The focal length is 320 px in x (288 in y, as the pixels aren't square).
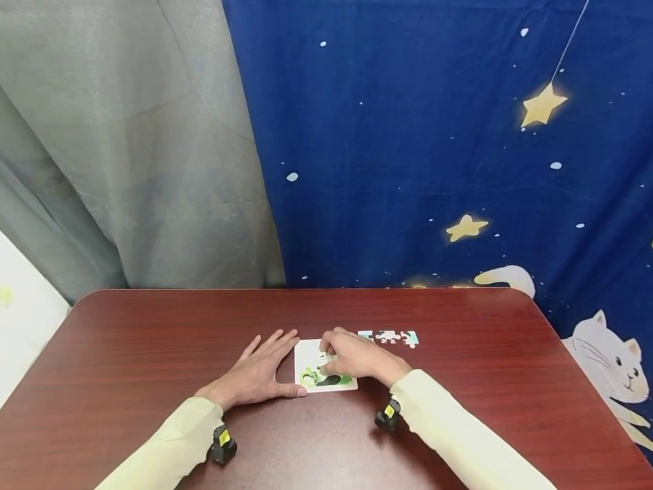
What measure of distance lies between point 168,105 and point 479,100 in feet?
1.389

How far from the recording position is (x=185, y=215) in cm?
57.5

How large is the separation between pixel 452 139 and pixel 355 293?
0.417 metres

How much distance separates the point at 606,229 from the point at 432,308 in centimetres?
35.3

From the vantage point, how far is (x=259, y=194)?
0.545 m

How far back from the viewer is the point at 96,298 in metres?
0.687

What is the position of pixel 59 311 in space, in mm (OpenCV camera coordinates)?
(-532, 148, 659)

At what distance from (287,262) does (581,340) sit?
588 mm

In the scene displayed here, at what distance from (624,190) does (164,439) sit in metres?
0.767

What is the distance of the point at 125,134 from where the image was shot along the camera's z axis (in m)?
0.470

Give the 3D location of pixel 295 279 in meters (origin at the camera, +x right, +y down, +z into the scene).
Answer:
(-0.067, 0.086, 0.710)

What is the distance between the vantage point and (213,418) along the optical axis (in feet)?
1.406

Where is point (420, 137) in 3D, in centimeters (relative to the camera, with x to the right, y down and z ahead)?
(13.6, -17.2, 46.0)

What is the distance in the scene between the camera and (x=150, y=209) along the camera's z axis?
1.878ft

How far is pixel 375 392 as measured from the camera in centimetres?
55.3

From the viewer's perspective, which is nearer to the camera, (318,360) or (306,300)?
(318,360)

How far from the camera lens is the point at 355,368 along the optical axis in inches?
19.12

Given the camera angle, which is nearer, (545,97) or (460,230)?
(545,97)

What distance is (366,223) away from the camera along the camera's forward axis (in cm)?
58.8

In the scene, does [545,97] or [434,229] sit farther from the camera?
[434,229]

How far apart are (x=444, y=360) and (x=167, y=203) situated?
597mm

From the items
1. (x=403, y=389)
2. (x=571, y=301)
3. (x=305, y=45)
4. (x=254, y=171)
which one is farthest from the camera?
(x=571, y=301)

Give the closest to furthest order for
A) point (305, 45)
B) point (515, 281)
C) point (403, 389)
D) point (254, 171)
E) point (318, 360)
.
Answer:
point (305, 45) → point (403, 389) → point (254, 171) → point (318, 360) → point (515, 281)
